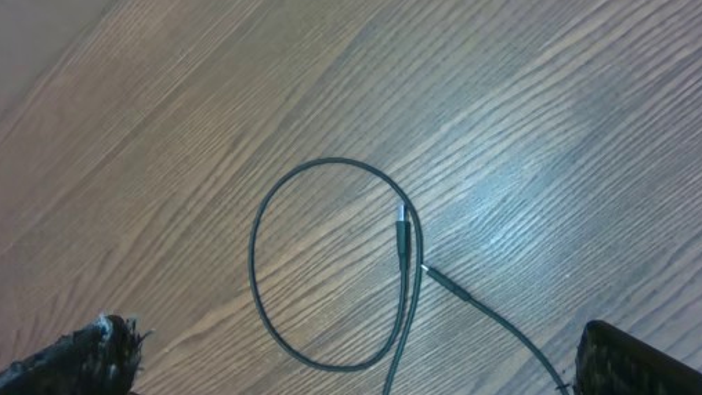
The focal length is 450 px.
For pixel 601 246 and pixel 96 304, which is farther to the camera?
pixel 96 304

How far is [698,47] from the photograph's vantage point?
29.4 cm

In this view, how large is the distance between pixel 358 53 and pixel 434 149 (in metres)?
0.11

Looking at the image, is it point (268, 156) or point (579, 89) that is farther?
point (268, 156)

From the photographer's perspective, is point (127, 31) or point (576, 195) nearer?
point (576, 195)

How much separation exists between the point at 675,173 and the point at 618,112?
0.05 metres

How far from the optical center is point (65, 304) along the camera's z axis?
0.47 metres

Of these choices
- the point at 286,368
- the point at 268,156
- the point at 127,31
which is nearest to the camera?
the point at 286,368

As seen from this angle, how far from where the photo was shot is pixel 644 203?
0.29 m

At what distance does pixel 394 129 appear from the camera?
36.7 cm

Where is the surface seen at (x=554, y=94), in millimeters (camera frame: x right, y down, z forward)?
(151, -76, 325)

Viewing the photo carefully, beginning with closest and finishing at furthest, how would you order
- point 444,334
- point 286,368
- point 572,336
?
point 572,336
point 444,334
point 286,368

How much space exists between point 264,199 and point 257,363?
0.456ft

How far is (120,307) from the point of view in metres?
0.44

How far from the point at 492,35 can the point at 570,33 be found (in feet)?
0.19

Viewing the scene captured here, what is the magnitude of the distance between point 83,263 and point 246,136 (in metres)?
0.22

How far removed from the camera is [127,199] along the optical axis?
460 mm

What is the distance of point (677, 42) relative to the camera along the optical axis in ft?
0.98

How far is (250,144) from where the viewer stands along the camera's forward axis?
0.42 m

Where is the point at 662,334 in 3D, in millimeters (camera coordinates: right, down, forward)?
(199, 88, 282)

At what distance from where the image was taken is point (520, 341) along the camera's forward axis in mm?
312

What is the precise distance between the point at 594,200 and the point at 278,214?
249mm

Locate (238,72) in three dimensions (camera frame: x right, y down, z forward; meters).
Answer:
(-0.109, -0.122, 0.433)
